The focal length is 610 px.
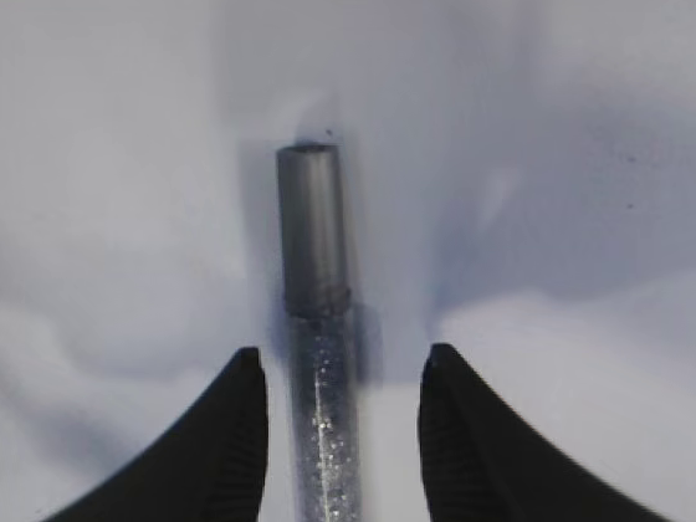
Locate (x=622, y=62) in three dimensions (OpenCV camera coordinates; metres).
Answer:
(0.051, -0.037, 0.113)

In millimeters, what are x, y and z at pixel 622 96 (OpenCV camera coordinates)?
(52, -31, 115)

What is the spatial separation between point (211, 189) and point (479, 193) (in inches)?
2.15

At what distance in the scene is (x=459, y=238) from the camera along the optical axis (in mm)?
126

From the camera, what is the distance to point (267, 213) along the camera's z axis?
12.6 centimetres

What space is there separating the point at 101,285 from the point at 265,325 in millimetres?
37

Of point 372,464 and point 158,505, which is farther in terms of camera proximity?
point 372,464

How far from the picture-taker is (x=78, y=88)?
12.0cm

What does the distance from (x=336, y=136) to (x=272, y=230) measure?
2.4 centimetres

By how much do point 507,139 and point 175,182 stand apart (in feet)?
0.221

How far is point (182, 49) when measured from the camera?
0.117 metres

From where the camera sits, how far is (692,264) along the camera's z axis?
0.124 metres

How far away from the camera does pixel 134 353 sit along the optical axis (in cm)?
13.9

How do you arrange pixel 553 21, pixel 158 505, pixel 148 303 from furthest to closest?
1. pixel 148 303
2. pixel 553 21
3. pixel 158 505

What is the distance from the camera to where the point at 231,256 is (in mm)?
130

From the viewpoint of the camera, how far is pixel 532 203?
0.122 meters

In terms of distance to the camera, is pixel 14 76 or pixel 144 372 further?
pixel 144 372

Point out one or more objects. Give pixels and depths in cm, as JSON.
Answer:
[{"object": "colored glue", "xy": [318, 382], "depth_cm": 12.7}]
